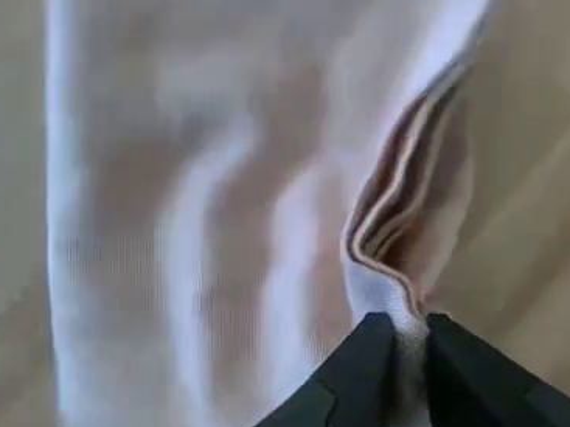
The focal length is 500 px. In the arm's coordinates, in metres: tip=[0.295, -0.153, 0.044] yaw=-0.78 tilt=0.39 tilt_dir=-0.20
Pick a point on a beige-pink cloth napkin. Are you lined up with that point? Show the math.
Beige-pink cloth napkin: at (260, 196)
Going straight down, the gripper lands at: (350, 296)
Gap right in the image ≈ -0.023 m
Gap up in the image ≈ 0.029 m
Image right, in the arm's axes = (cos(yaw), sin(yaw)) = (cos(-0.78), sin(-0.78)) = (0.711, -0.703)
Image up, in the arm's axes = (-sin(yaw), cos(yaw)) = (0.703, 0.711)
Move = gap right × image right + gap up × image up = -0.023 × (0.711, -0.703) + 0.029 × (0.703, 0.711) = (0.004, 0.037) m
Goal = tip + move = (0.295, -0.153) + (0.004, 0.037) = (0.299, -0.116) m
Length of the move = √(0.004² + 0.037²) = 0.037 m
Lined up (within 0.02 m)? 0.037 ≥ 0.02, so no
